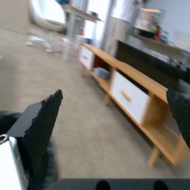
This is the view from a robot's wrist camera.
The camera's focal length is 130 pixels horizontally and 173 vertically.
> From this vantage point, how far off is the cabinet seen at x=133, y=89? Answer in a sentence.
The scene depth at the cabinet seen at x=133, y=89 is 1.08 m.
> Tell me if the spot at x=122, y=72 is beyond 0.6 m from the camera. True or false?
true
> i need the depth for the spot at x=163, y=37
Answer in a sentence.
From where the picture was taken, the spot at x=163, y=37 is about 2.28 m away.
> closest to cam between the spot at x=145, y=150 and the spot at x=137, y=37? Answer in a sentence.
Between the spot at x=145, y=150 and the spot at x=137, y=37, the one closer to the camera is the spot at x=145, y=150.
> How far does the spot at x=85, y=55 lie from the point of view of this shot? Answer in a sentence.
The spot at x=85, y=55 has a depth from the camera of 1.93 m.
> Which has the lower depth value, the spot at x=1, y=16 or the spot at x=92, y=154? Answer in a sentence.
Comparing the spot at x=1, y=16 and the spot at x=92, y=154, the smaller distance from the camera belongs to the spot at x=92, y=154.
